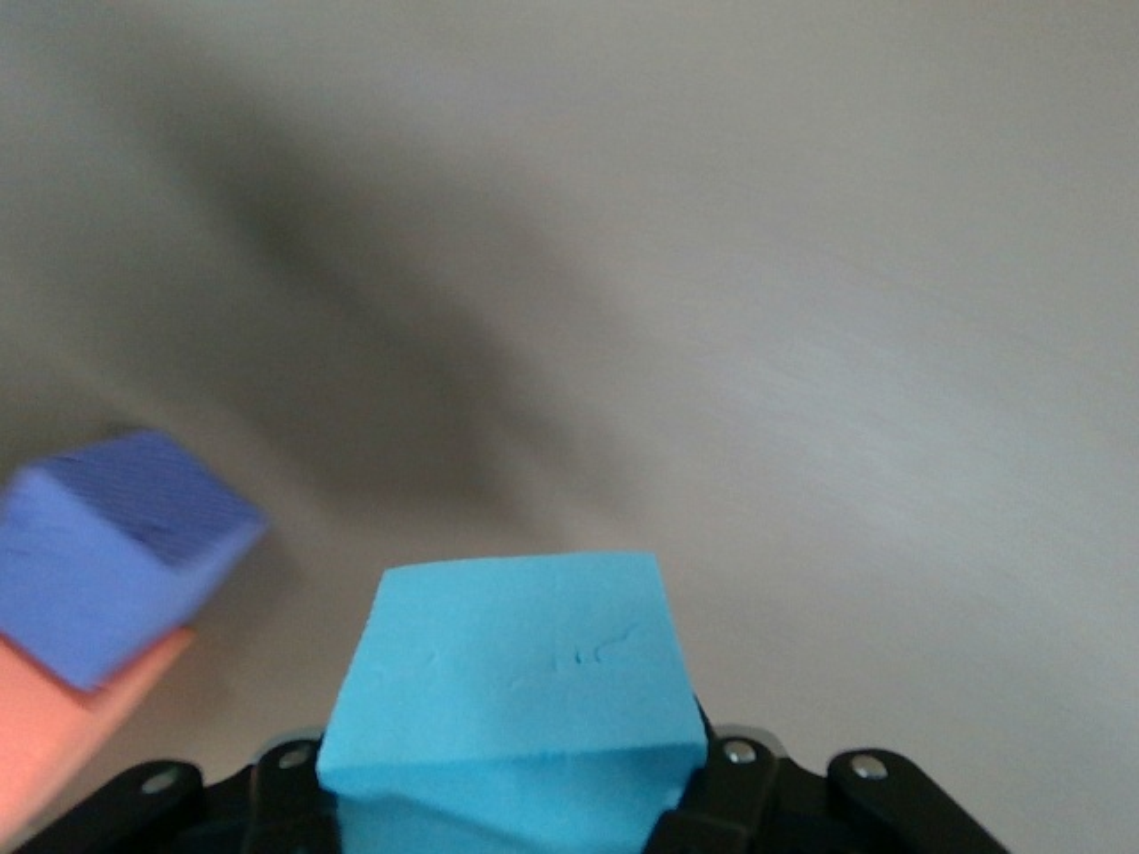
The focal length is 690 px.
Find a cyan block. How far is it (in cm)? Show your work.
Pixel: (516, 712)
Edge pixels: (337, 703), (694, 703)
Apparent size = 694 − 337 = 357 px
Actual size ≈ 5.9 cm
Depth = focal length × actual size ÷ apparent size = 690 × 5.9 ÷ 357 = 11.4 cm
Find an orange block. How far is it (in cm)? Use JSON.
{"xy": [54, 725], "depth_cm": 23.8}
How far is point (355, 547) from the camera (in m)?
0.29
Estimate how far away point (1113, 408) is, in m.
0.26
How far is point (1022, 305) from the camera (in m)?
0.25
